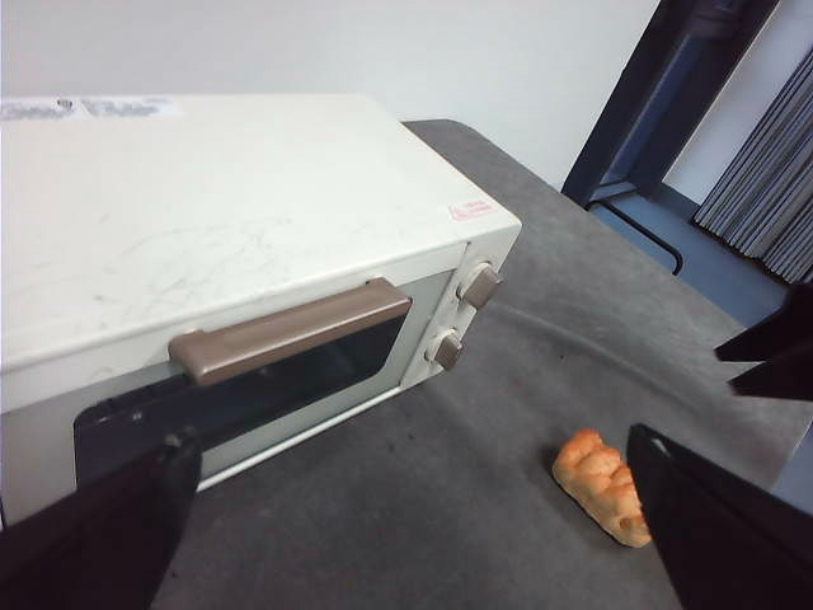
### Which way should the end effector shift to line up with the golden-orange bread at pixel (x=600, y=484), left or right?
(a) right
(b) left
a

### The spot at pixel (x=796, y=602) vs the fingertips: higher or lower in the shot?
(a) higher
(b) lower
b

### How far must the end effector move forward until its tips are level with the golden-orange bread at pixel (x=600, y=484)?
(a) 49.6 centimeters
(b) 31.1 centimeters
b

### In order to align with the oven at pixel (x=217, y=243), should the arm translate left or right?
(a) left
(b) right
a

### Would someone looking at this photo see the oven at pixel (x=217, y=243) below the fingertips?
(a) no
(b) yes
a

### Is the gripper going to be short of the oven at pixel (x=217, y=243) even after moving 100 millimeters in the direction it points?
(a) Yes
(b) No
a

